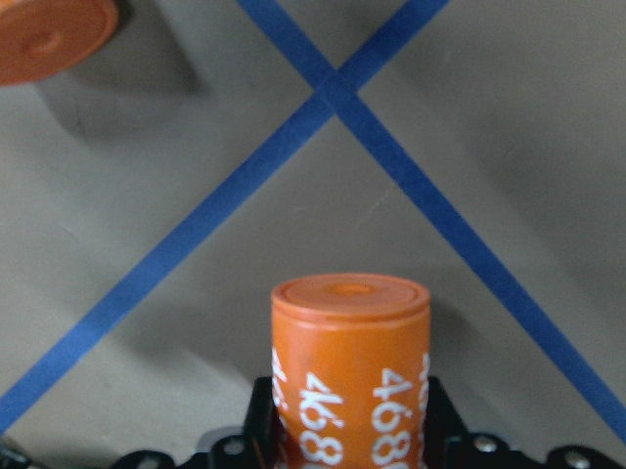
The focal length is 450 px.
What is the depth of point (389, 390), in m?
0.123
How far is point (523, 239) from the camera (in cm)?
16.9
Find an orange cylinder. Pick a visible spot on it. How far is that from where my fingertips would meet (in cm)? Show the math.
Where the fingertips would meet: pixel (350, 398), depth ≈ 16.0 cm
Orange cylinder: pixel (350, 332), depth ≈ 11.9 cm
Ahead = object depth - fingertip depth = 11.9 - 16.0 = -4.1 cm
Right of the fingertips ≈ -0.3 cm
Down from the fingertips ≈ -3.2 cm
Total distance = √(ahead² + right² + down²) = √((-4.1)² + (-0.3)² + (-3.2)²) = 5.2 cm
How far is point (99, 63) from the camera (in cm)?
14.9
